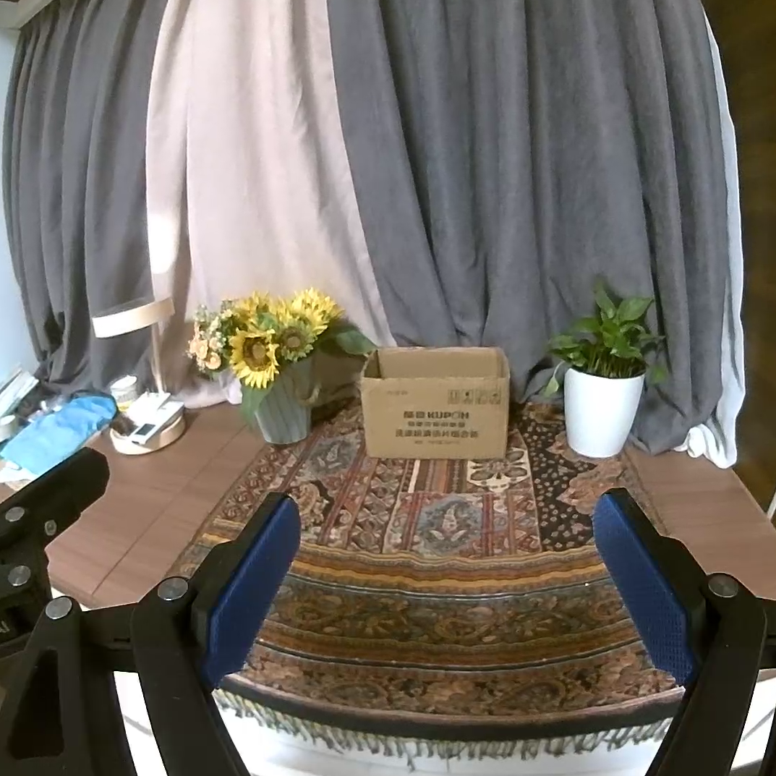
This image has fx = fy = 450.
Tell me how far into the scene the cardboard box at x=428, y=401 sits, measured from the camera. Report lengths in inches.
26.9 inches
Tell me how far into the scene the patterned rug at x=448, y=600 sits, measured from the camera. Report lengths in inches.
17.8 inches
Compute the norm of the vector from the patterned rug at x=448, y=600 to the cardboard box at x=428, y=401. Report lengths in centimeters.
31.4 centimeters
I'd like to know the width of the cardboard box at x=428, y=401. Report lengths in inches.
8.9 inches
